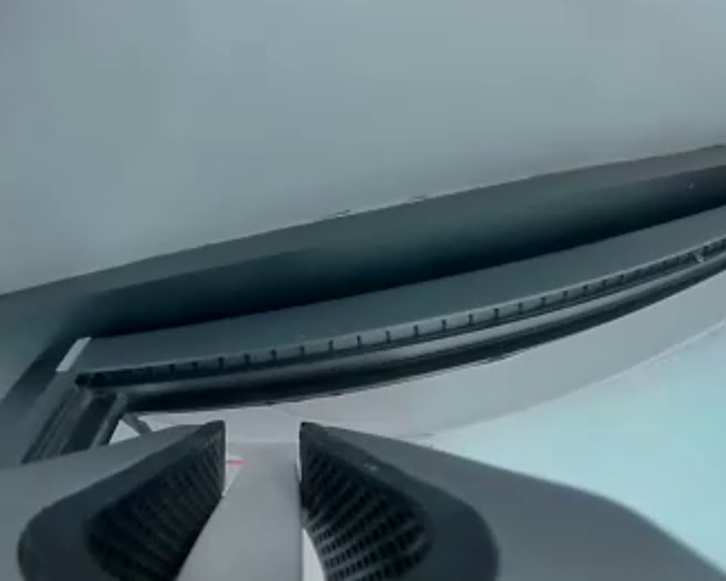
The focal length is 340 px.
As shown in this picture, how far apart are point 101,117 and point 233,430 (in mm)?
222

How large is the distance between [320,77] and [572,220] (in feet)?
0.620

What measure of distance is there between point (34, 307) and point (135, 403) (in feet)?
0.397

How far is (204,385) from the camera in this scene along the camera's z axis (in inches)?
6.81

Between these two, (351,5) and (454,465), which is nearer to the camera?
(454,465)

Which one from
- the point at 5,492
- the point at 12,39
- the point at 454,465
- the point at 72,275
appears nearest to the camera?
the point at 5,492

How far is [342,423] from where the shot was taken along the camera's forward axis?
7.75 inches

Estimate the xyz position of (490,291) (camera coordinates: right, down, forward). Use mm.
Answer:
(70, 1, 189)

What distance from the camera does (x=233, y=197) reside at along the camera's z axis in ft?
0.683

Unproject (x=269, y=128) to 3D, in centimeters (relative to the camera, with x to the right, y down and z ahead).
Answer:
(-5.5, -10.2, 19.0)

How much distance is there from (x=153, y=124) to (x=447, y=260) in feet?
0.680

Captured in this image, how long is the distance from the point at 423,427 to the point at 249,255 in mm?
153

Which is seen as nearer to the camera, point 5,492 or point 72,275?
point 5,492

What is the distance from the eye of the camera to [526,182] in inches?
9.50

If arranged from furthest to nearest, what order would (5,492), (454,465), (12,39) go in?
(12,39), (454,465), (5,492)

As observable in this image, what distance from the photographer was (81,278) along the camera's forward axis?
0.202 m

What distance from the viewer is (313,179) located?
0.214 meters

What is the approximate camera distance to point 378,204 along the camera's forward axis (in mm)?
232

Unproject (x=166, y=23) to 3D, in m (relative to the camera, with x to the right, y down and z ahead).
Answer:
(-0.107, -0.161, 0.140)

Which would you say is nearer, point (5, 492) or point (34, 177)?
point (5, 492)

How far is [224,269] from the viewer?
0.627 feet

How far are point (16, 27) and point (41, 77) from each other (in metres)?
0.043

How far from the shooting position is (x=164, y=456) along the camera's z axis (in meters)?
0.073
